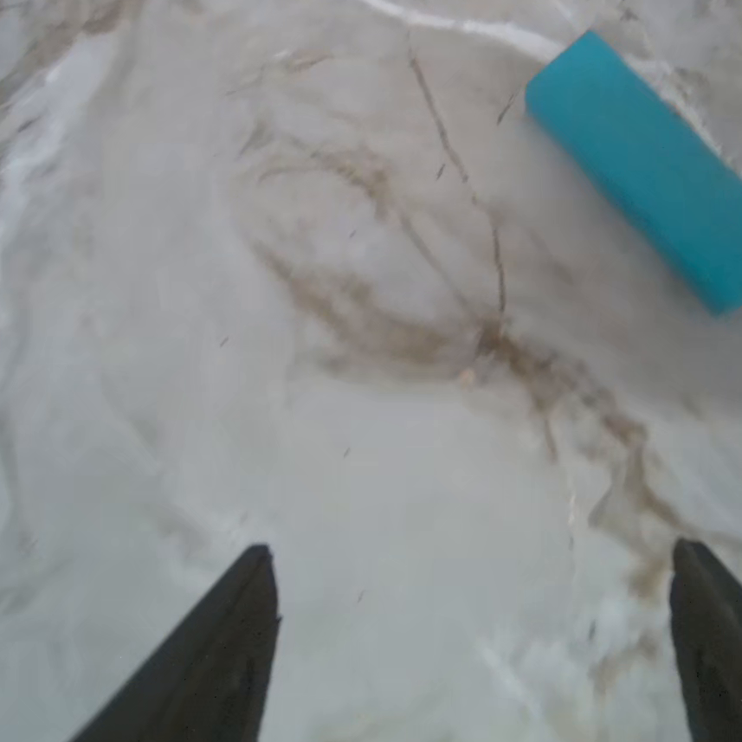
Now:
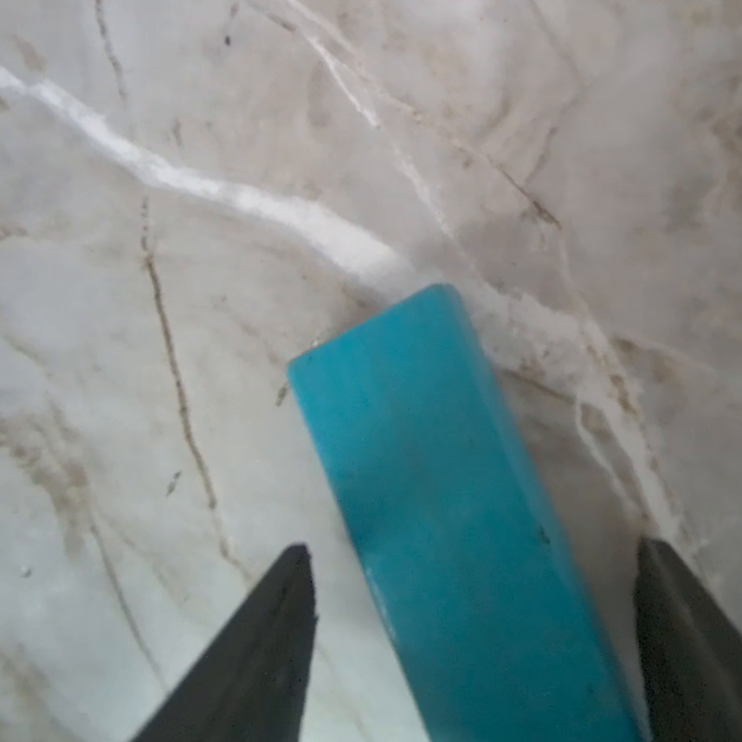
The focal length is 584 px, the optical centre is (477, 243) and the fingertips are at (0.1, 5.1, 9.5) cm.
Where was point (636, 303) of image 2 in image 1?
[684, 51]
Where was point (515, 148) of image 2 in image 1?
out of view
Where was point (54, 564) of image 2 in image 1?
[369, 227]
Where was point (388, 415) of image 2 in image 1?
[588, 90]
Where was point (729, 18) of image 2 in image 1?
out of view
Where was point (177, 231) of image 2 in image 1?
[429, 46]
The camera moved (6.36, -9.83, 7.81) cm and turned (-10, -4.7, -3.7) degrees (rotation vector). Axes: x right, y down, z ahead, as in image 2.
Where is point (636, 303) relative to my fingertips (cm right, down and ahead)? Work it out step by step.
In image 1: (684, 51)
Lens distortion: small, but non-square pixels can throw off triangulation
Depth by eye ≈ 10.1 cm
Right of the camera = (x − centre x) × depth ÷ focal length = (636 − 477) × 10.1 ÷ 584 = 2.7 cm
Down from the camera = (y − centre y) × depth ÷ focal length = (303 − 243) × 10.1 ÷ 584 = 1.0 cm
From the fingertips = (right, down, depth) − fingertips = (2.7, 1.0, 10.1) − (0.1, 5.1, 9.5) = (2.6, -4.1, 0.6) cm
Between the fingers? no
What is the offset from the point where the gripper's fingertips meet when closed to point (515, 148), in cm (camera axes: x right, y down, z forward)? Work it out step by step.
In image 1: out of view, so can't triangulate
Depth by eye ≈ 10.6 cm
Right of the camera = (x − centre x) × depth ÷ focal length = (515 − 477) × 10.6 ÷ 584 = 0.7 cm
Down from the camera = (y − centre y) × depth ÷ focal length = (148 − 243) × 10.6 ÷ 584 = -1.7 cm
From the fingertips = (right, down, depth) − fingertips = (0.7, -1.7, 10.6) − (0.1, 5.1, 9.5) = (0.6, -6.8, 1.1) cm
Between the fingers? no
